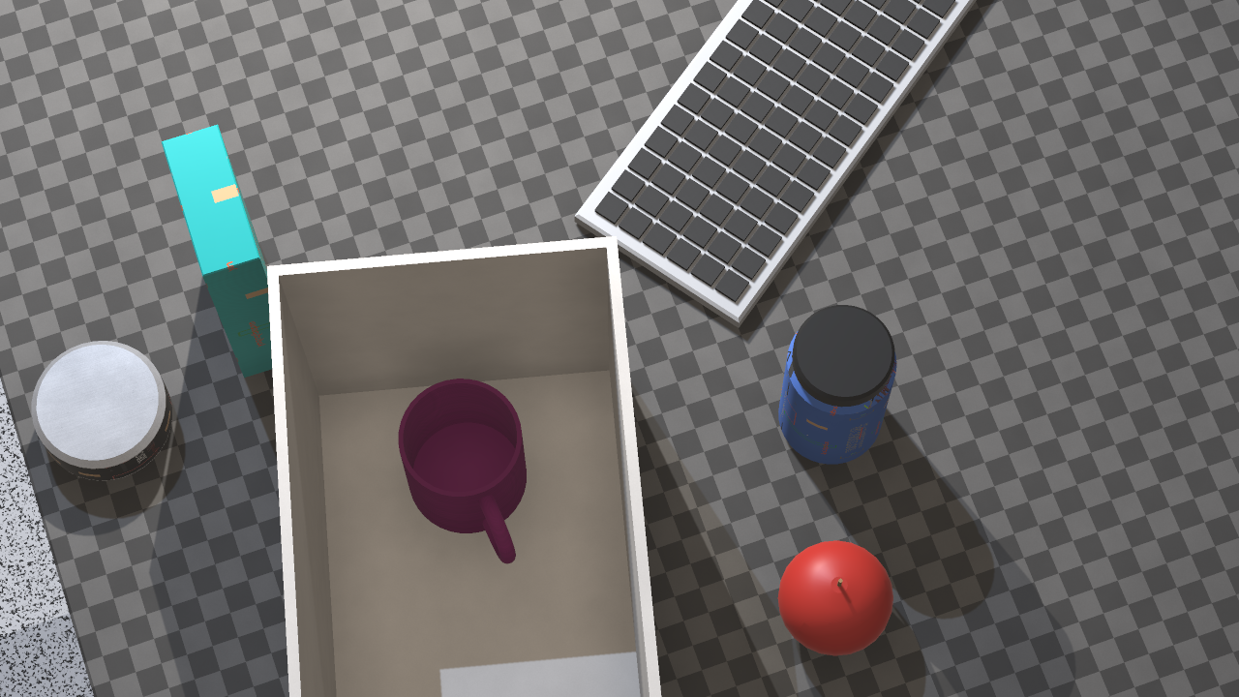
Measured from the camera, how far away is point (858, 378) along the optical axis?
5.418 feet

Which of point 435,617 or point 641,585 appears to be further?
point 435,617

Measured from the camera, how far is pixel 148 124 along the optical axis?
1848 millimetres

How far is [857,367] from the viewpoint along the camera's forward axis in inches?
65.12

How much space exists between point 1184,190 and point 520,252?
499mm

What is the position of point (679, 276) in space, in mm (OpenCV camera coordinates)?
(39, -47, 1796)

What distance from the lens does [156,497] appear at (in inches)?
69.39

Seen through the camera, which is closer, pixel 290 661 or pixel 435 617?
pixel 290 661

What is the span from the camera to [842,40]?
6.063ft

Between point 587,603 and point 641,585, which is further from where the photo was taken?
point 587,603

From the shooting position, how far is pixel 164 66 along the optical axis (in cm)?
186.2

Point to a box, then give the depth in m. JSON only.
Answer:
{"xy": [224, 243], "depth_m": 1.621}

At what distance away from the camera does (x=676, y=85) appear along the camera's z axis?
1.841 meters

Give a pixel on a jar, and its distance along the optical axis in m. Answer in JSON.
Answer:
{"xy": [836, 384], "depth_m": 1.650}

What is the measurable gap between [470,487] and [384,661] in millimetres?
123

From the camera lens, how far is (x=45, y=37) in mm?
1870

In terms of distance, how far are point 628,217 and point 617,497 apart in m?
0.186

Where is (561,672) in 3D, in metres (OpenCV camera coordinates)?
(-0.036, 0.201, 1.721)

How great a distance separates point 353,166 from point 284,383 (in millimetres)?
315
